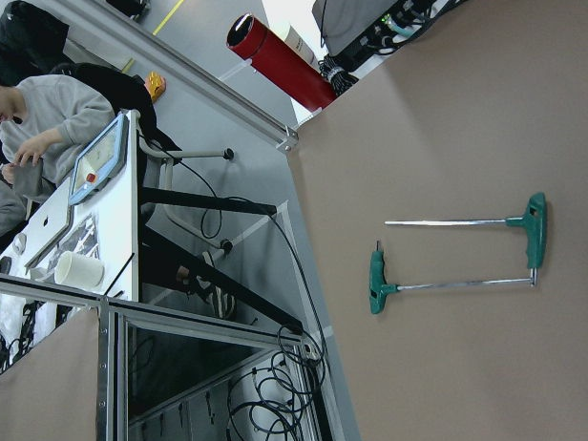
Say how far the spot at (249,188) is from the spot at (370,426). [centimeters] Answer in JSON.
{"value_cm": 161.9}

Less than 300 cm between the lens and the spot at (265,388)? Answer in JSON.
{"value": true}

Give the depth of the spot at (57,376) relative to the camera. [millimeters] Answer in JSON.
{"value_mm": 907}

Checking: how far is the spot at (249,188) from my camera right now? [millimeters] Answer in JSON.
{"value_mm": 2057}

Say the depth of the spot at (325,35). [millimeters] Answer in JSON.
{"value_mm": 784}

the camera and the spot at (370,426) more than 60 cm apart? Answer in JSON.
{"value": false}

